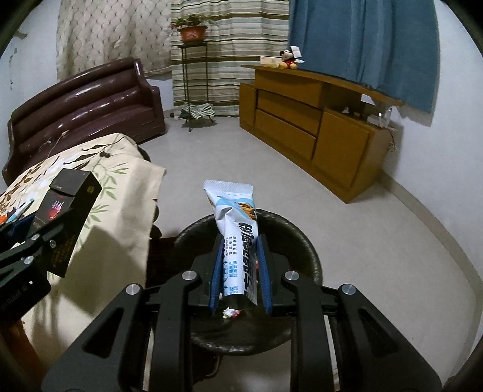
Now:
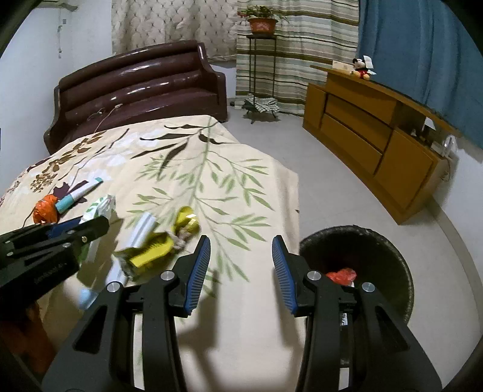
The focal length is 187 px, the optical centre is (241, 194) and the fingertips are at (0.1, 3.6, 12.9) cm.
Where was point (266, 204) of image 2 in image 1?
[112, 196]
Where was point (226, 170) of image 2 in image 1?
[100, 177]
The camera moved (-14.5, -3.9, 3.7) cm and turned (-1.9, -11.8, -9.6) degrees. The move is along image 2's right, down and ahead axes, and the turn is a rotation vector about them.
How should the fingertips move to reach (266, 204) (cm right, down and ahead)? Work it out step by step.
In image 1: (112, 196)
Lens distortion: too large to triangulate
Depth by eye ≈ 19.1 cm
Right of the camera = (x - centre x) * depth / focal length = (266 - 241) * 19.1 / 187 = 2.6 cm
Down from the camera = (y - centre y) * depth / focal length = (204 - 194) * 19.1 / 187 = 1.0 cm
Offset = (right, down, depth) - fingertips = (2.6, 1.0, 19.1) - (0.1, 3.6, 12.9) = (2.5, -2.6, 6.2) cm
Would the fingertips close on that exact spot? no
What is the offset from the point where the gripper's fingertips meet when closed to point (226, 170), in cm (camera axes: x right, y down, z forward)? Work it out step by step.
In image 1: (100, 177)
Lens distortion: too large to triangulate
Depth by eye ≈ 23.6 cm
Right of the camera = (x - centre x) * depth / focal length = (226 - 241) * 23.6 / 187 = -1.9 cm
Down from the camera = (y - centre y) * depth / focal length = (170 - 194) * 23.6 / 187 = -3.0 cm
Offset = (right, down, depth) - fingertips = (-1.9, -3.0, 23.6) - (0.1, 3.6, 12.9) = (-2.0, -6.6, 10.7) cm
Would the fingertips close on that exact spot? no
